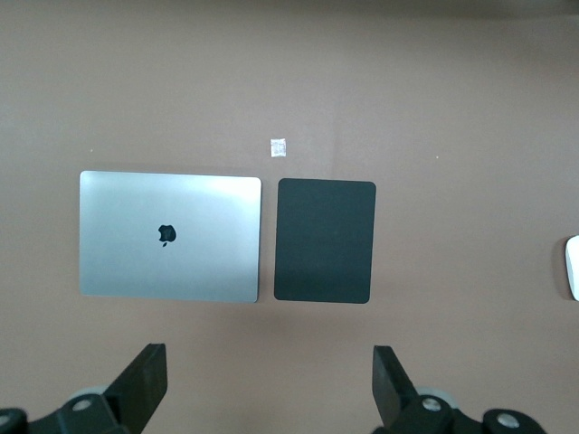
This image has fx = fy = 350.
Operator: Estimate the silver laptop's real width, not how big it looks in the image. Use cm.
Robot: roughly 21.0 cm
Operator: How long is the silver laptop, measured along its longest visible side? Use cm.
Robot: roughly 30.5 cm
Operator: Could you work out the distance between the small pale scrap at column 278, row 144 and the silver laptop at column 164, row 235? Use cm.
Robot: roughly 24.4 cm
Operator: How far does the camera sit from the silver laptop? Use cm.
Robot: roughly 58.7 cm
